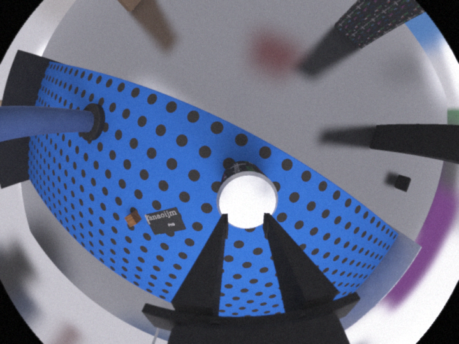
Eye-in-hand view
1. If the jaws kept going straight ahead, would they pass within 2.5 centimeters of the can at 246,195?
Yes.
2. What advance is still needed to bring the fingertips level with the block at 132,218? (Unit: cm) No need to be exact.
Around 11 centimeters.
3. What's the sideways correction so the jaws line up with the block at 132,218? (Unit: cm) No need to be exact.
23 centimeters to the left.
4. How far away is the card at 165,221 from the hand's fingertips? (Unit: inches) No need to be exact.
Around 9 inches.
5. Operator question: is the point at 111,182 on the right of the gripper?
No.
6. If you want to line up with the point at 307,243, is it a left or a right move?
Right.
